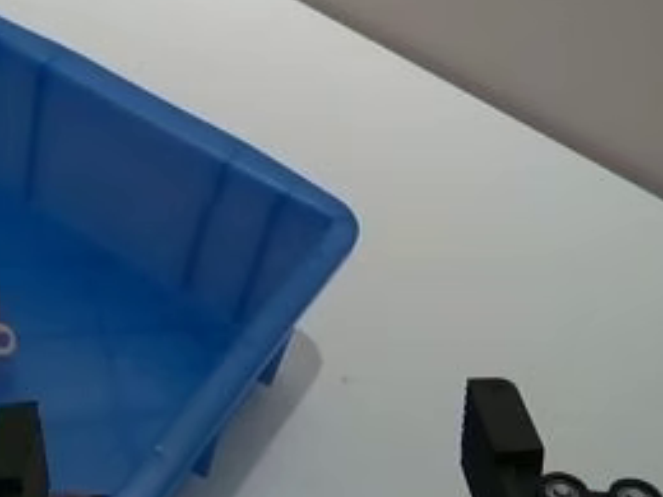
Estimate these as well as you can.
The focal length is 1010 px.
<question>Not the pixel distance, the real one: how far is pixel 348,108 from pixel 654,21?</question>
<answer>about 14.9 cm</answer>
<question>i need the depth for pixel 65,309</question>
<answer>about 35.3 cm</answer>
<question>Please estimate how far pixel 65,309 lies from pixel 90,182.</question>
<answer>about 4.7 cm</answer>
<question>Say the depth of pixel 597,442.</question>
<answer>about 39.4 cm</answer>
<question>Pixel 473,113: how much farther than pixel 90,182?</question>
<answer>about 15.9 cm</answer>
